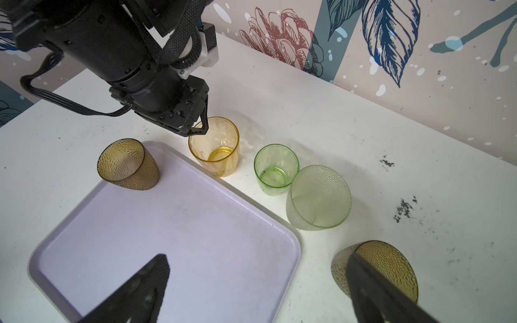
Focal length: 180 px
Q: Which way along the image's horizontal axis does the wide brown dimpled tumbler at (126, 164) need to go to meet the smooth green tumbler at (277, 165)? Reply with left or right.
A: Right
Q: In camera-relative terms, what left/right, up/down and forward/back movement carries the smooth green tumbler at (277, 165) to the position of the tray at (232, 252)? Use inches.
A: 3.3 inches left, 5.4 inches down, 2.5 inches back
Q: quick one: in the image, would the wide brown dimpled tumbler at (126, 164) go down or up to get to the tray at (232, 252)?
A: Down
